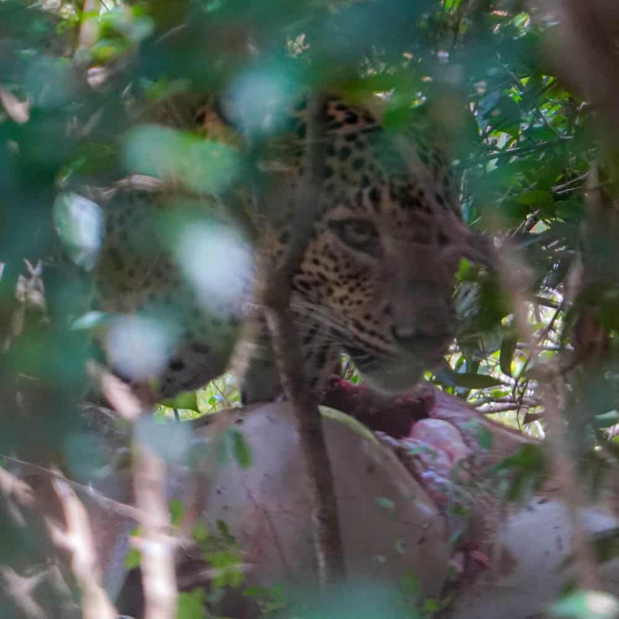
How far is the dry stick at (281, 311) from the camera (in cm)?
731.5
